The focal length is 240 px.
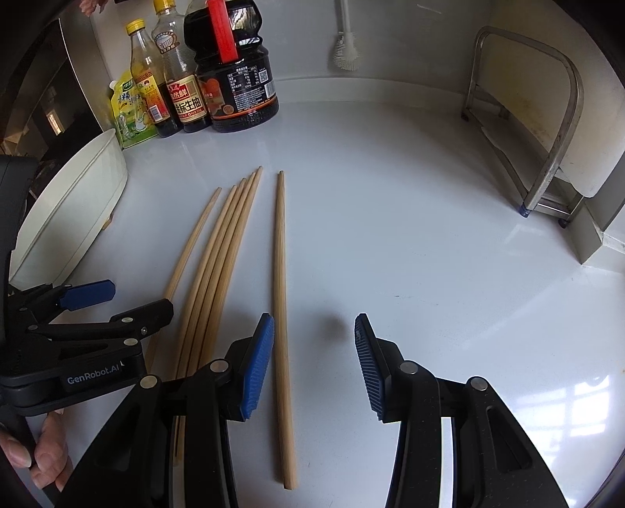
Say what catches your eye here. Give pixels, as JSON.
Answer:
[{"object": "white brush", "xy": [346, 43]}, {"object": "metal rack", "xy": [547, 149]}]

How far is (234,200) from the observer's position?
193 mm

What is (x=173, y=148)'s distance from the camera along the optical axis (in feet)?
0.950

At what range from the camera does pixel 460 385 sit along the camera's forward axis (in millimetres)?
70

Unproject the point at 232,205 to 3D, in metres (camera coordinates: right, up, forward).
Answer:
(-0.069, 0.052, 0.191)

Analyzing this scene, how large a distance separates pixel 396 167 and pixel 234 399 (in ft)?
0.720

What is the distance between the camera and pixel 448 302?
0.133 meters

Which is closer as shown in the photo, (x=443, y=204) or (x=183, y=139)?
(x=443, y=204)

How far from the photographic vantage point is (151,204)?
0.717 feet

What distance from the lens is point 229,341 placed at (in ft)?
0.442

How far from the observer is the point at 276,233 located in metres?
0.172

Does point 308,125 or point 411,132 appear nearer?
point 411,132

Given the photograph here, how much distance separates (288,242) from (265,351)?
88 millimetres

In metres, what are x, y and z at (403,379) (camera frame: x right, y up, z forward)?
(0.031, -0.039, 0.072)

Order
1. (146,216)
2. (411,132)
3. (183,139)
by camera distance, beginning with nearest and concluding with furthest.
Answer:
(146,216)
(411,132)
(183,139)

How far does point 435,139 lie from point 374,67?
14.9 centimetres

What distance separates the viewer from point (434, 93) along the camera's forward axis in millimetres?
256

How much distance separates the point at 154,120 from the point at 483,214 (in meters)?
0.483
